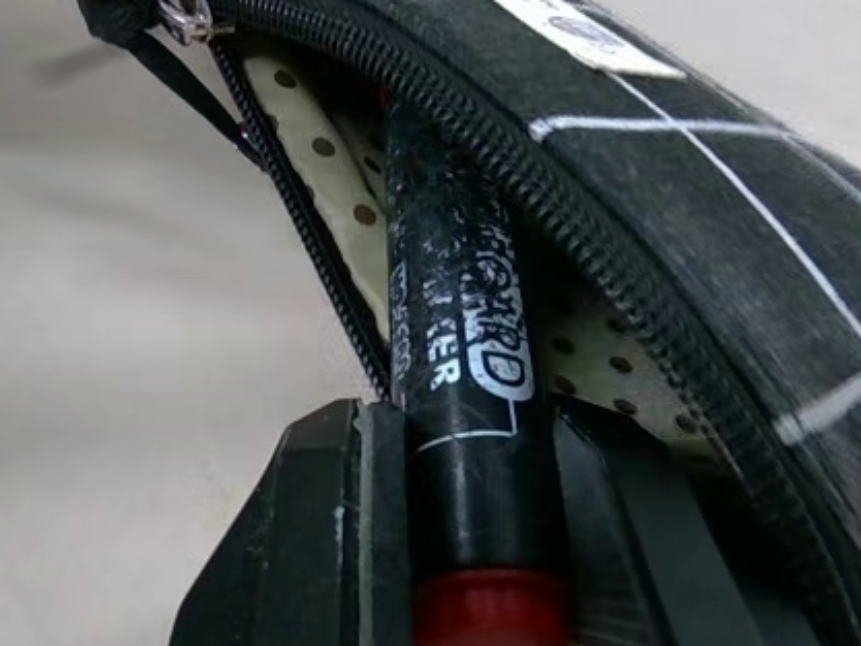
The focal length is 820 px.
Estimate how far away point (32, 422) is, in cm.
19.6
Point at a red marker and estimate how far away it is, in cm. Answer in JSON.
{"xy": [463, 399], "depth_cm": 8.8}
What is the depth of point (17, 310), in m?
0.211
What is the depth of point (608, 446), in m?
0.078
